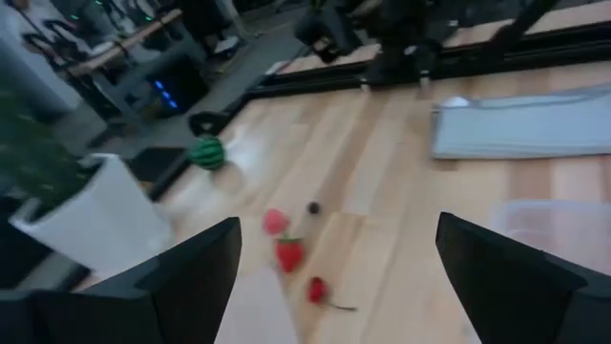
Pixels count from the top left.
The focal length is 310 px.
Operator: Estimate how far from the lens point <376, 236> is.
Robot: Approximately 33.9 cm.
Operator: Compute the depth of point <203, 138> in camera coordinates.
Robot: Approximately 56.1 cm.
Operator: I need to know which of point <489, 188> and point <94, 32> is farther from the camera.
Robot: Point <94, 32>.
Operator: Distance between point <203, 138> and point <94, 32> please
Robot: Approximately 361.0 cm.
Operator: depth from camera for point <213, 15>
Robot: Approximately 366.1 cm.
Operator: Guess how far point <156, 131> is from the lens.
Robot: Approximately 322.4 cm.
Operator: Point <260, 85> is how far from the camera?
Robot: Approximately 76.2 cm.
